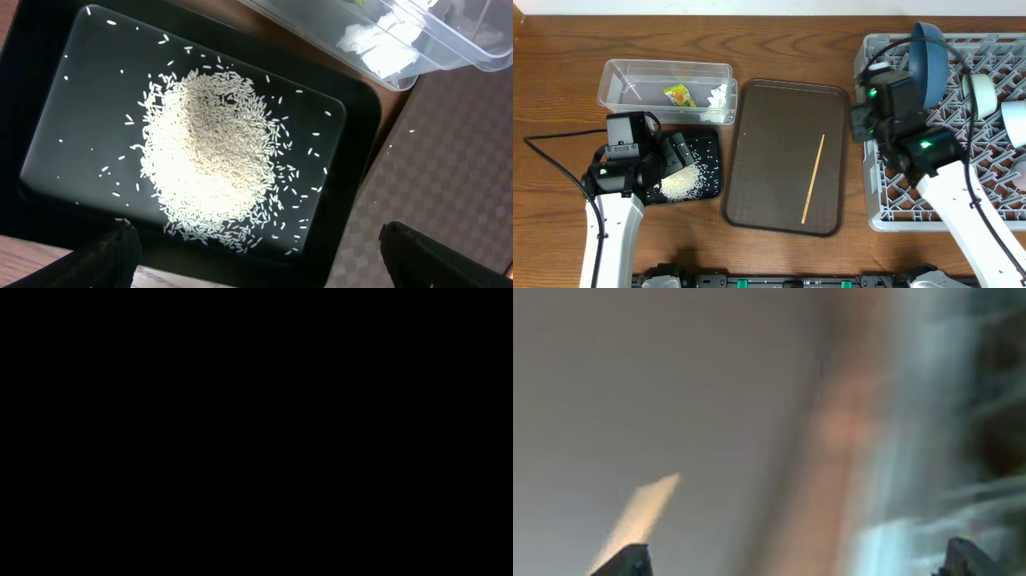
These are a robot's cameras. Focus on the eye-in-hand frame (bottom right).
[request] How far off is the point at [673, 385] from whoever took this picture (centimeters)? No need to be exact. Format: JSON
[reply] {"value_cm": 32}
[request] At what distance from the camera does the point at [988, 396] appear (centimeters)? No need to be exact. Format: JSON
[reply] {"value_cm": 32}
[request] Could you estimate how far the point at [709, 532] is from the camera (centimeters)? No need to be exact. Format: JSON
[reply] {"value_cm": 31}
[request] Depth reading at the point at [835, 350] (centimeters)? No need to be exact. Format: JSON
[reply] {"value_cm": 33}
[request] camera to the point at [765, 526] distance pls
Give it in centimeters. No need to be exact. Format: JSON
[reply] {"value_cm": 31}
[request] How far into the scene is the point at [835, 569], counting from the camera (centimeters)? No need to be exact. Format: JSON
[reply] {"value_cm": 31}
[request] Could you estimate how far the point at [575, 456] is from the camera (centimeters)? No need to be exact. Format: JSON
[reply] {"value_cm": 31}
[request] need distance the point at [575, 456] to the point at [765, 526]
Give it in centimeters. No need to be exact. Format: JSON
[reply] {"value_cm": 10}
